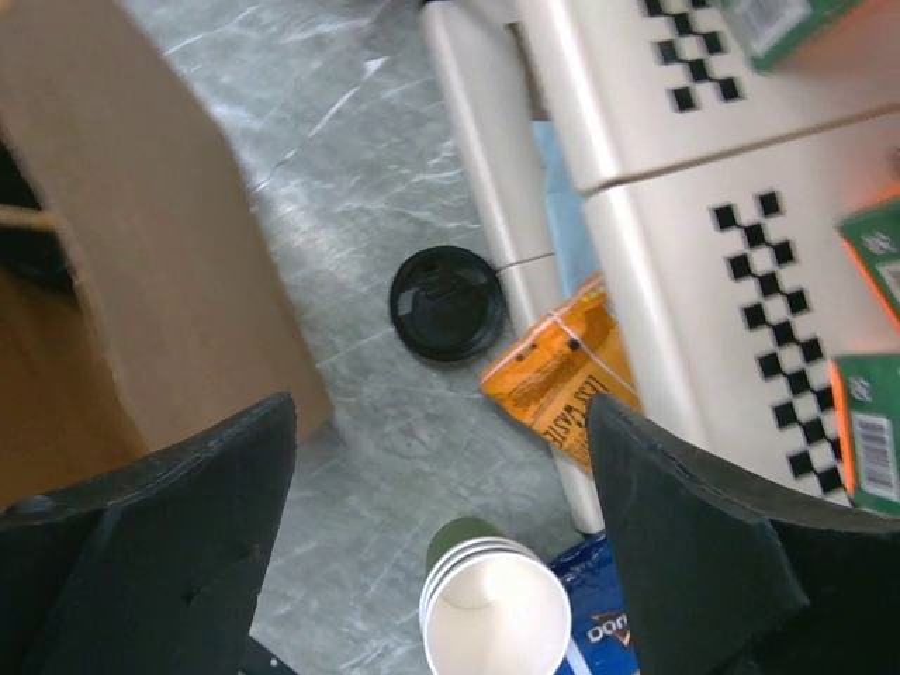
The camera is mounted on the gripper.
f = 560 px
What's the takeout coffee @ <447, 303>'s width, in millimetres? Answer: Maybe 93 mm.
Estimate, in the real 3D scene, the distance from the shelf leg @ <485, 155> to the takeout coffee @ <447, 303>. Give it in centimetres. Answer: It comes to 12.7 cm.
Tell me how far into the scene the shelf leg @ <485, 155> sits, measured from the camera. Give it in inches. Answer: It's about 17.9 in away.
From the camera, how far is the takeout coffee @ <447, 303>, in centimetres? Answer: Close to 44.7 cm.
